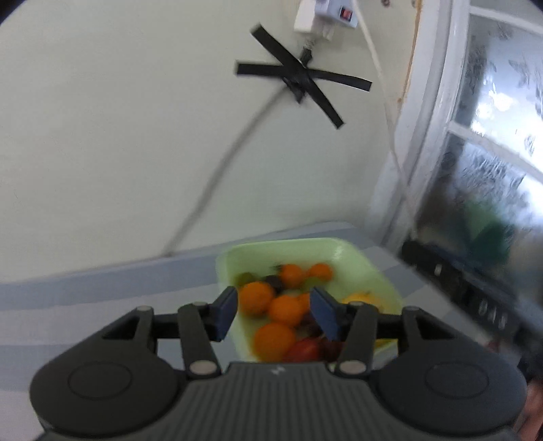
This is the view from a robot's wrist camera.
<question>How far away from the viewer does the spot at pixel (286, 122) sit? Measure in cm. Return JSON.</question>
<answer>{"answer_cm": 32.2}</answer>
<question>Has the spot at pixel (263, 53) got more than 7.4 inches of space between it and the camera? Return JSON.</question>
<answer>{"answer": true}</answer>
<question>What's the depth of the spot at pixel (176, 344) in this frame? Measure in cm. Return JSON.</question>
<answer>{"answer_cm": 21.6}</answer>
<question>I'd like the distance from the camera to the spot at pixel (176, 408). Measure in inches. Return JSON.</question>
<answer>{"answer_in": 1.7}</answer>
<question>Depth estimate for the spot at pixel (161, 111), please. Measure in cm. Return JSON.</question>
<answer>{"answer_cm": 23.6}</answer>
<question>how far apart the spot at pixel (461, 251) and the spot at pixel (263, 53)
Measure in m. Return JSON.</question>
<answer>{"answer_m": 0.487}</answer>
